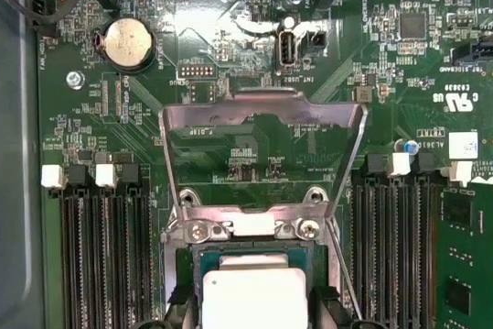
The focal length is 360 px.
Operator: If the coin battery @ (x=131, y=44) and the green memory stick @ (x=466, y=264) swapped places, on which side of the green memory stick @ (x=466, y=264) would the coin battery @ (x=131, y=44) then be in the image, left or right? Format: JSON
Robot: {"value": "right"}
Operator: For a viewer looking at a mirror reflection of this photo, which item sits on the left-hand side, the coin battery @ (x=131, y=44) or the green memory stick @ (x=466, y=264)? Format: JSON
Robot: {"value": "the green memory stick"}
